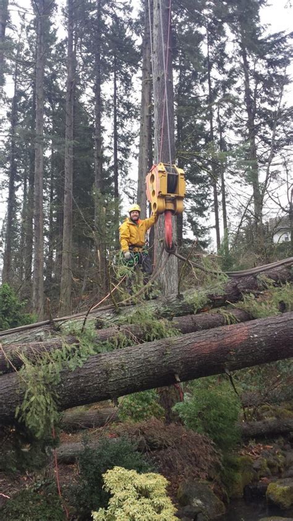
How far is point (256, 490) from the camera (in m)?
5.336
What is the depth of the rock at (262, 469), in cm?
568.4
